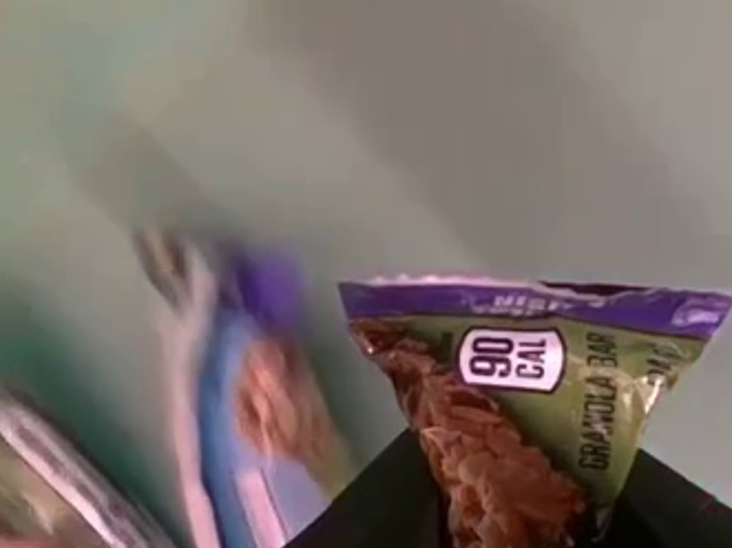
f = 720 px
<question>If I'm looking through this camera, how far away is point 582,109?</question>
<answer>0.104 metres.</answer>
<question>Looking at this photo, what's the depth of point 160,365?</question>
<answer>0.145 metres.</answer>
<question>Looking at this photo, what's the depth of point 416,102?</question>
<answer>0.110 metres.</answer>
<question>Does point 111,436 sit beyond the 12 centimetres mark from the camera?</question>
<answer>Yes.</answer>
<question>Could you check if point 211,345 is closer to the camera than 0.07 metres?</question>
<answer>No.</answer>
